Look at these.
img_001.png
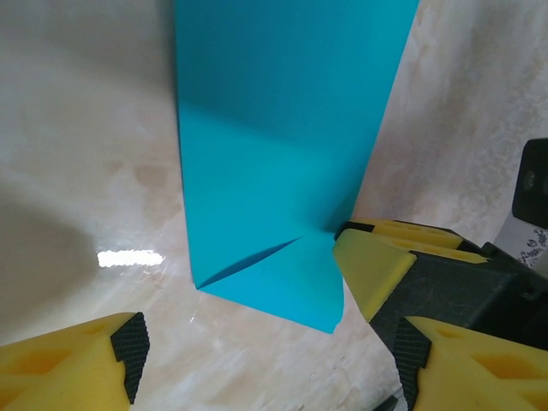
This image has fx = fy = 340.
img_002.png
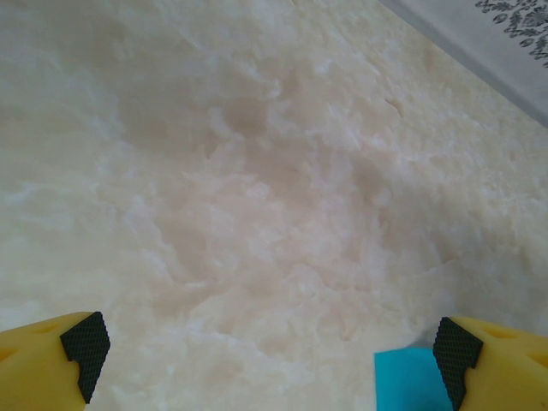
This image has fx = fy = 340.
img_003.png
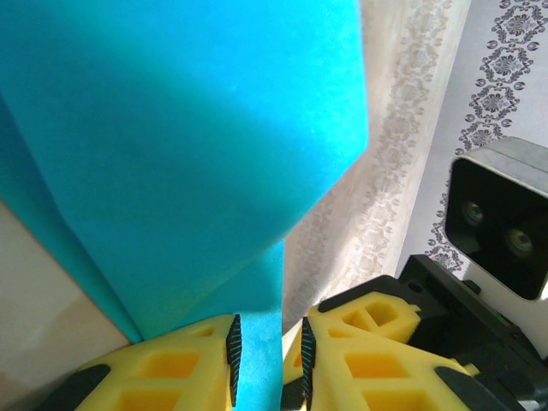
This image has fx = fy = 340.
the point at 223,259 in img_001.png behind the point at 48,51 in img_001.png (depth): 0.063 m
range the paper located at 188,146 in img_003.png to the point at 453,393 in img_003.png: 0.064 m
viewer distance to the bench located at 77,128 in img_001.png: 0.081 m
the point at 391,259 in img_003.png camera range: 0.492 m
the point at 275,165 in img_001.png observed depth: 0.131 m
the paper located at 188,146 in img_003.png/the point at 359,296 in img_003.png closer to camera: the paper located at 188,146 in img_003.png
